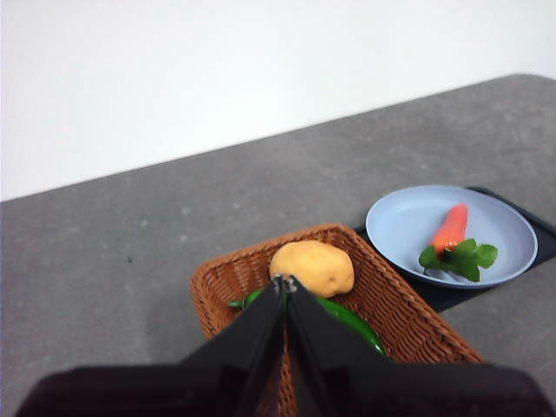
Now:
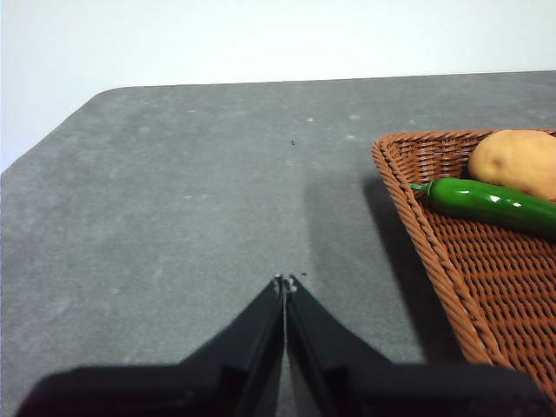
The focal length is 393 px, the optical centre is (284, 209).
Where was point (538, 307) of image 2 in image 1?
hidden
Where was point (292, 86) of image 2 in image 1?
[123, 179]
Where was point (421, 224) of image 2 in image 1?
hidden
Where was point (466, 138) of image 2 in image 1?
[266, 250]
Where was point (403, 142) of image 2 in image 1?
[217, 267]
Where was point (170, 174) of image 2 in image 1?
[7, 338]
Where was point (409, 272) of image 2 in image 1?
hidden
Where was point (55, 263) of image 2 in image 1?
out of view
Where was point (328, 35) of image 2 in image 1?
[146, 126]
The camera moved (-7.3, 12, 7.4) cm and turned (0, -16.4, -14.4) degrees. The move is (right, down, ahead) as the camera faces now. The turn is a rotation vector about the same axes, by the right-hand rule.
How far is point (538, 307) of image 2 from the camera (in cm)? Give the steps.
Match in image 1: hidden, so can't triangulate
Depth ≈ 25.1 cm
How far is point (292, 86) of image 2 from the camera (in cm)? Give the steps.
Match in image 1: (123, 179)
Lens distortion: small
Without the rotation = (123, 179) rotated by (0, 16.4, 14.4) degrees = (254, 158)
Disparity in y = 158 - 86 = 72 px
Pixels from centre = 158 - 209 = -51 px
Depth = (focal length × move down - pixels from centre × move ahead) / disparity = (393 × 12 - (-51) × 7.4) / 72 = (4716 - (-377.4)) / 72 = 5093.4 / 72 = 70.7 cm
